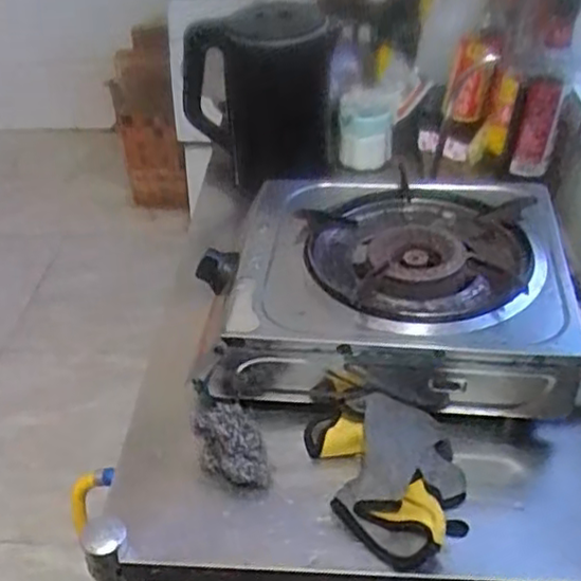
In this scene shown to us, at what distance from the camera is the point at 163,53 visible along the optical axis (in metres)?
2.038

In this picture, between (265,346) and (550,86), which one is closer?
(265,346)

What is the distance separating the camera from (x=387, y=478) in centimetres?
61.9

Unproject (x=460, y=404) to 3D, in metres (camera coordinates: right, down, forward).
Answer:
(0.162, 0.109, 0.690)

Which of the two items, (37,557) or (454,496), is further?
(37,557)

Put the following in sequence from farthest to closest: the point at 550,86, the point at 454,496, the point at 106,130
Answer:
the point at 106,130, the point at 550,86, the point at 454,496

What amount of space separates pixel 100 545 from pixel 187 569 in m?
0.076

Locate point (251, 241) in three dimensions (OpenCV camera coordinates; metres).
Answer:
(-0.042, -0.052, 0.780)

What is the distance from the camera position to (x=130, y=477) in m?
0.663

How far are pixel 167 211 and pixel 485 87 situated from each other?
147.0 centimetres

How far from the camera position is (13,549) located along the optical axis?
1.435 metres

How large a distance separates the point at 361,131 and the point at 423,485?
60.2 cm

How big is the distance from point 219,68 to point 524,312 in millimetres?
557

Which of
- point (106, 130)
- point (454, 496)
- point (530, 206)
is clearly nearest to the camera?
point (454, 496)

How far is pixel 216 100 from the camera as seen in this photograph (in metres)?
1.107

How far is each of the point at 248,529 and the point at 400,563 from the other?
132 millimetres

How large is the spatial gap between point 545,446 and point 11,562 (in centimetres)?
116.0

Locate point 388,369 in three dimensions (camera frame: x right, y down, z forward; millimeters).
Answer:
(91, 73, 667)

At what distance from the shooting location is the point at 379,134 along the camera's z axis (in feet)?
3.489

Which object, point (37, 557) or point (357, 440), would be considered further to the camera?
point (37, 557)

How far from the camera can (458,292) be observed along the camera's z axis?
72.1cm

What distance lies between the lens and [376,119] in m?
1.053

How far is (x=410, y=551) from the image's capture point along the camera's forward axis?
594mm
